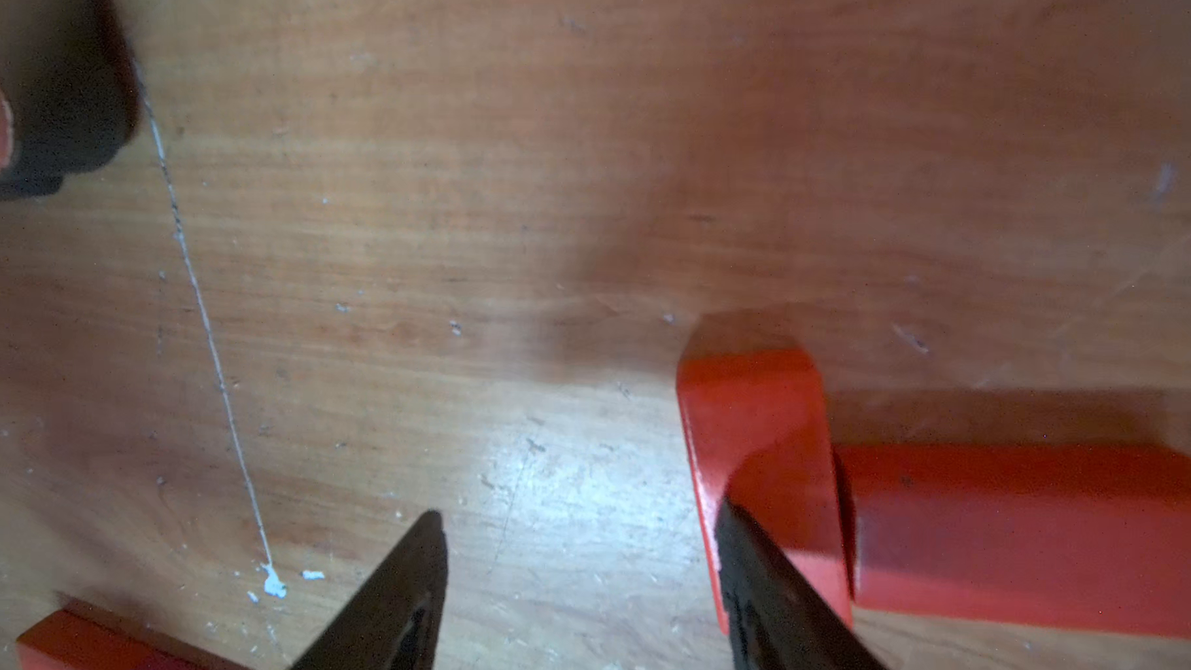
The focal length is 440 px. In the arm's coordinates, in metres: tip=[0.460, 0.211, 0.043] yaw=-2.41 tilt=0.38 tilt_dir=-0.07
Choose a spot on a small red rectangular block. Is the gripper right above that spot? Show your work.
Small red rectangular block: at (1077, 535)
Where the gripper would land: (615, 459)
Error right in the picture: about 0.092 m
Error up in the picture: about 0.009 m, after correcting for the viewing angle (in raw pixels, the point is below the landing spot)
Picture right, in the arm's axes = (cos(yaw), sin(yaw)) = (cos(-2.41), sin(-2.41)) = (-0.744, -0.668)
Picture up, in the arm's axes = (-sin(yaw), cos(yaw)) = (0.668, -0.744)
Move = error right * picture right + error up * picture up = 0.092 * (-0.744, -0.668) + 0.009 * (0.668, -0.744) = (-0.062, -0.068) m
Goal = tip + move = (0.460, 0.211) + (-0.062, -0.068) = (0.398, 0.143) m
Distance to move = sqrt((-0.062)^2 + (-0.068)^2) = 0.092 m
Lined up (within 0.02 m)? 0.092 >= 0.02, so no
